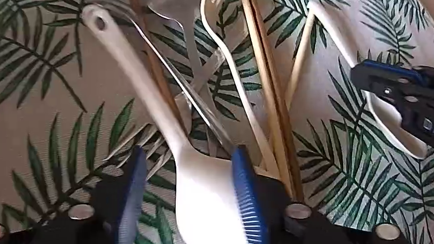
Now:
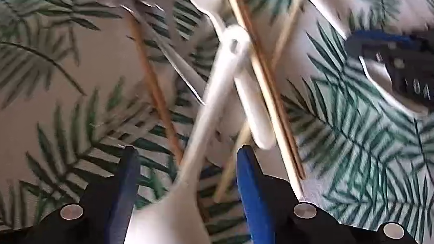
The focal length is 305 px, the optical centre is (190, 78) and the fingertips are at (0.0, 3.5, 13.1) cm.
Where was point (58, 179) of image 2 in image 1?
[49, 207]
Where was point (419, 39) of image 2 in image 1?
[429, 76]
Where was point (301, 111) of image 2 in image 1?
[318, 155]
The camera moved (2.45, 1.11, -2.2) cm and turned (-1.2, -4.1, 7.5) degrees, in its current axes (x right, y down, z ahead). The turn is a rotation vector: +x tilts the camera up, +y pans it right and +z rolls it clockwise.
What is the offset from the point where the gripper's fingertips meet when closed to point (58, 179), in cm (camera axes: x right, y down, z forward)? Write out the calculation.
Same point in image 1: (49, 207)
Lens distortion: large, but it mostly cancels out here
Without the rotation = (49, 207) rotated by (1.2, 4.1, -7.5) degrees = (92, 211)
Parallax in x = 92 - 58 = 34 px
Pixels from centre = 92 - 190 = -98 px
Depth = (focal length * move right - pixels from centre * move ahead) / parallax = (305 * 2.45 - (-98) * (-2.2)) / 34 = (747.25 - 215.6) / 34 = 531.65 / 34 = 15.6 cm
Right of the camera ~ -7.5 cm
Down from the camera ~ 5.8 cm
Offset = (right, down, depth) - fingertips = (-7.5, 5.8, 15.6) - (0.0, 3.5, 13.1) = (-7.5, 2.3, 2.5) cm
Is that point where the fingertips would close? no
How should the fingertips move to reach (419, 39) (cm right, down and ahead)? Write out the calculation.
Same point in image 1: (429, 76)
Lens distortion: too large to triangulate
Depth by eye ~ 17.5 cm
Right of the camera ~ 16.8 cm
Down from the camera ~ -2.9 cm
Offset = (right, down, depth) - fingertips = (16.8, -2.9, 17.5) - (0.0, 3.5, 13.1) = (16.8, -6.4, 4.4) cm
Is that point where the fingertips would close? no
